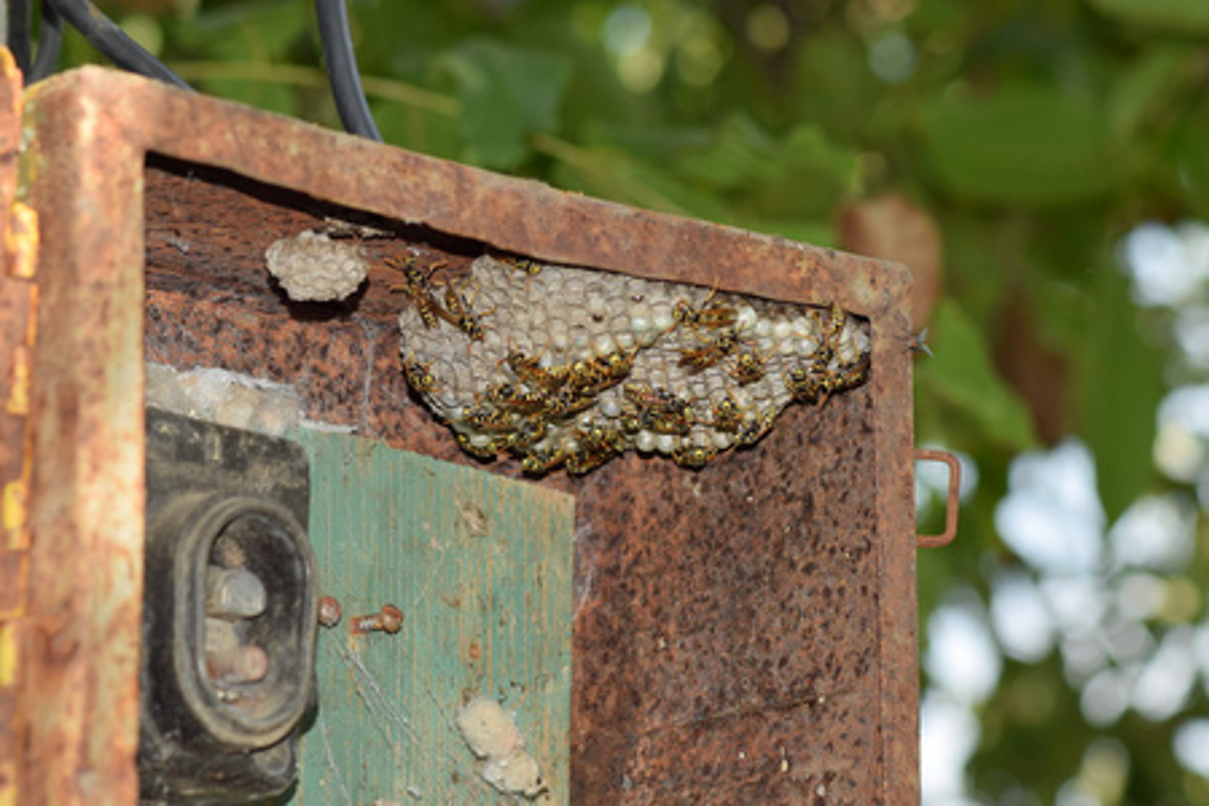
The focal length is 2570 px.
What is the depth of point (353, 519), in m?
0.535
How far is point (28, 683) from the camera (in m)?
0.405
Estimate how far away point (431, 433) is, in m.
0.570
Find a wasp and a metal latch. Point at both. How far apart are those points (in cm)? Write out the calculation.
Wasp: pixel (656, 420), depth ≈ 56.1 cm
Metal latch: pixel (949, 498), depth ≈ 56.1 cm
Gap across the image ≈ 6.6 cm
Depth gap = 56.1 − 56.1 = 0.0 cm
Total distance = √(gap across the image² + depth gap²) = √(6.6² + 0.0²) = 6.6 cm
